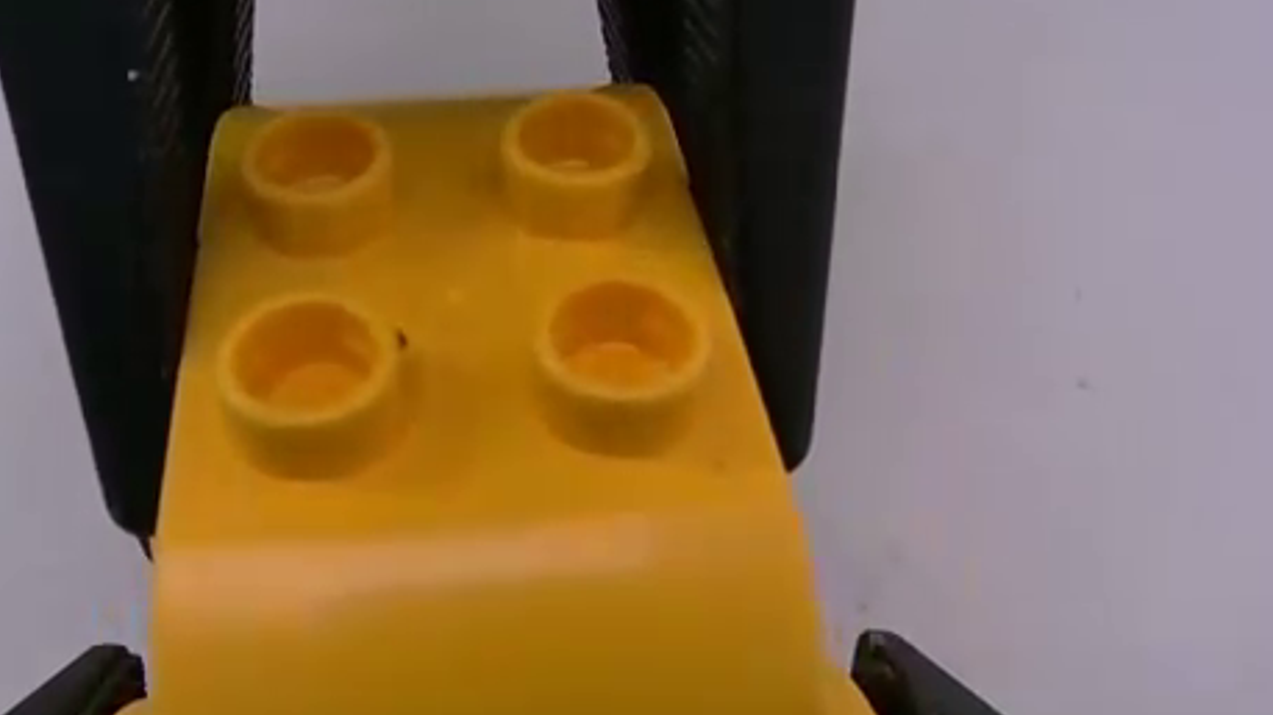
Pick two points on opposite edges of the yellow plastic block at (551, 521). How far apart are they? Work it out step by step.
Physical size ≈ 3.4 cm
Edges: (159, 528), (796, 518)
Size in pixels = √((796 - 159)² + (528 - 518)²) = 637 px
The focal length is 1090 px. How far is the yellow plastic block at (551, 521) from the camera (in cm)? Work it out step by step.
Distance = focal length × physical size / size in pixels = 1090 × 3.4 / 637 = 5.8 cm
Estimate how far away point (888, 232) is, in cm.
15.4
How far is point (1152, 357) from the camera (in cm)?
13.8
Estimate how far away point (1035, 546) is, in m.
0.12
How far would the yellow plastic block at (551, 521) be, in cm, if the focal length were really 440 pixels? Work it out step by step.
Distance = focal length × physical size / size in pixels = 440 × 3.4 / 637 = 2.3 cm
